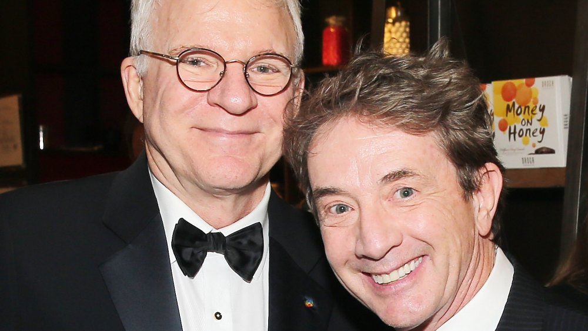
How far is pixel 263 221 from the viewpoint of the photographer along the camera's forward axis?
7.22 ft

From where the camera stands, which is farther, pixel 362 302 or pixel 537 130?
pixel 537 130

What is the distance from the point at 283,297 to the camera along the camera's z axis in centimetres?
206

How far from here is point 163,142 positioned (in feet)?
6.36

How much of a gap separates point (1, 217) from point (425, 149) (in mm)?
1126

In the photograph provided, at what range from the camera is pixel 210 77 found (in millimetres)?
1910

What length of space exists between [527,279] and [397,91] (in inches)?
22.0

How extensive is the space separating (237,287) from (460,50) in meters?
1.48

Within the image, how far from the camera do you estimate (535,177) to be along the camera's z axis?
2.82m

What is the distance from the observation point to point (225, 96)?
1894 millimetres

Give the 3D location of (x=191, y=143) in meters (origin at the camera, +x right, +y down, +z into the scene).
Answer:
(-0.27, -0.06, 1.92)

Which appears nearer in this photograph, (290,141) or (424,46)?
(290,141)

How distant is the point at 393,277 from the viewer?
5.64 feet

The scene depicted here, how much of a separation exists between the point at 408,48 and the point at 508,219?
2.97 ft

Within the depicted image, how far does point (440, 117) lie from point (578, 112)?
112 cm

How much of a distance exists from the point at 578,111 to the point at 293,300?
129cm

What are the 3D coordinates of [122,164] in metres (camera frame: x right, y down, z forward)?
(-1.31, -0.01, 5.49)

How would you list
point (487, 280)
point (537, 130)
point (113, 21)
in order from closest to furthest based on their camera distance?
point (487, 280)
point (537, 130)
point (113, 21)

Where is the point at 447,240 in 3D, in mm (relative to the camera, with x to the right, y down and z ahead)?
(359, 176, 1689)

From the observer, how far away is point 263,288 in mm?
2135

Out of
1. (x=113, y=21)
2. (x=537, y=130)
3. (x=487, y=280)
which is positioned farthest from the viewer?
(x=113, y=21)

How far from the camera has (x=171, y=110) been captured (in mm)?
1919

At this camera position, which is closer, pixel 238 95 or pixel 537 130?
pixel 238 95
